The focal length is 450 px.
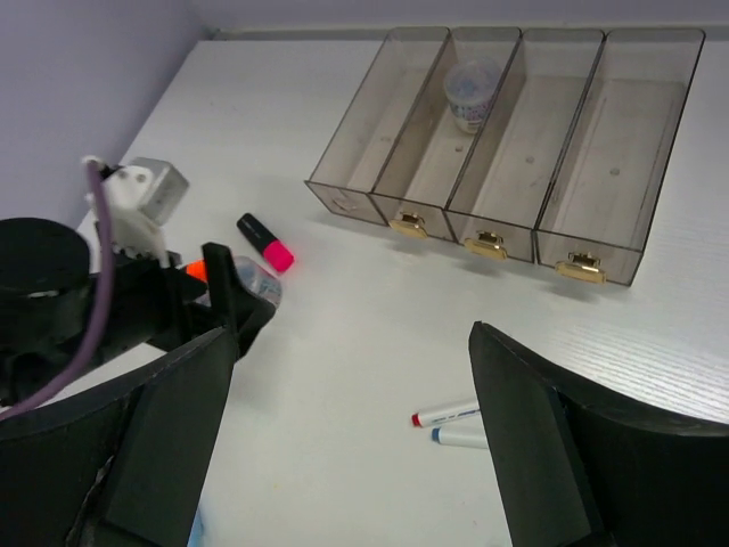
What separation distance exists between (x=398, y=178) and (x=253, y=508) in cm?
35.4

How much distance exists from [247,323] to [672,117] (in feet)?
1.42

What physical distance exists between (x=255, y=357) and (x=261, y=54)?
49.6cm

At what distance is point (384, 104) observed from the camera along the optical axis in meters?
0.56

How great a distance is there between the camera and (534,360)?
107 mm

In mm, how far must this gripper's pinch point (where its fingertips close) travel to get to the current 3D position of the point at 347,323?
310

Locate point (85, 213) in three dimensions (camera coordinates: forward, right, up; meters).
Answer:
(0.732, -0.461, 0.104)

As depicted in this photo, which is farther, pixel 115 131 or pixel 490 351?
pixel 115 131

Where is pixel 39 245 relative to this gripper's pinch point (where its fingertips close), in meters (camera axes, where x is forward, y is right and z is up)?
(0.091, -0.171, 0.036)

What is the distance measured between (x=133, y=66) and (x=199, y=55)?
110 mm

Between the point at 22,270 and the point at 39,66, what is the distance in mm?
575

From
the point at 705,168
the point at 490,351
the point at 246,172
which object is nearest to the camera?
the point at 490,351

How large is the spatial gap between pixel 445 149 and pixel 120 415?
1.535 ft

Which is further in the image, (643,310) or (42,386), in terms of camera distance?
(643,310)

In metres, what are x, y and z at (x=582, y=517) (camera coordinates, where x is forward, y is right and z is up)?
(0.073, 0.035, -0.039)

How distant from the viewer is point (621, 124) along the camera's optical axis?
17.07 inches

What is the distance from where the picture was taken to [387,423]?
1.317 ft

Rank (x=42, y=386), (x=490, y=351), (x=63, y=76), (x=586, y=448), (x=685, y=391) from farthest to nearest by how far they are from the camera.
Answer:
(x=63, y=76), (x=685, y=391), (x=42, y=386), (x=490, y=351), (x=586, y=448)

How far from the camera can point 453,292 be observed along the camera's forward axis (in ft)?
1.41

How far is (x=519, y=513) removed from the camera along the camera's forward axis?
0.337 ft

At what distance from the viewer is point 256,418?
45.1cm

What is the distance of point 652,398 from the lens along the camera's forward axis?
13.24 inches

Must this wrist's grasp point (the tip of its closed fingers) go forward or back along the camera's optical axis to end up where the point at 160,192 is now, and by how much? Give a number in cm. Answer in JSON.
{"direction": "forward", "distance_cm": 16.0}

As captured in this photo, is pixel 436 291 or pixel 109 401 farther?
pixel 436 291

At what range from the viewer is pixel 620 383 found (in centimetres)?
34.8

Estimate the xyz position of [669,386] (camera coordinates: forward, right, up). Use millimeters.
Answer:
(335, 228, -83)

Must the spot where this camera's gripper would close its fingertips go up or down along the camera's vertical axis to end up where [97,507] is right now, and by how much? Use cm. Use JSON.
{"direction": "down", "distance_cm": 2.0}
